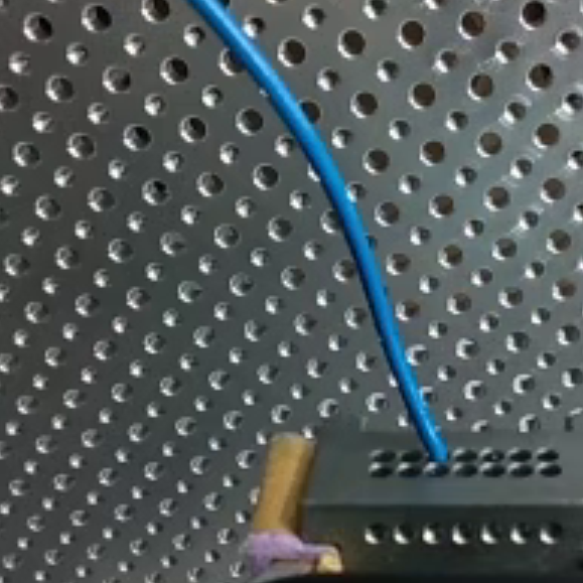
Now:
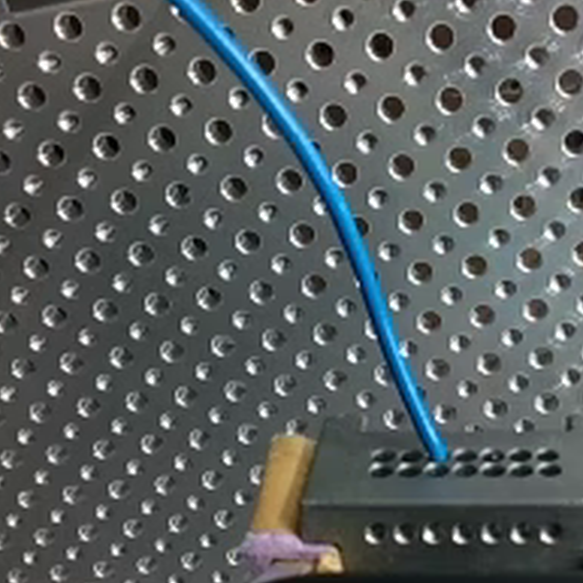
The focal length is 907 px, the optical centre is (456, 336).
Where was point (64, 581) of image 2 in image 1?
[59, 564]
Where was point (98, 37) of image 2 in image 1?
out of view
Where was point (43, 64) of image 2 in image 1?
out of view
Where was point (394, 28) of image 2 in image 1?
out of view
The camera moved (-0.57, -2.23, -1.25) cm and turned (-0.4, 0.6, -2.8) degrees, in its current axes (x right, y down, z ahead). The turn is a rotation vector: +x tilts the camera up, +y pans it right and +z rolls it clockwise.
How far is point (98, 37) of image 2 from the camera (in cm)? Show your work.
Same point in image 1: out of view, so can't triangulate
Depth ~ 29.9 cm
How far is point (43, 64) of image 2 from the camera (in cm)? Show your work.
Same point in image 1: out of view, so can't triangulate
Depth ~ 30.4 cm
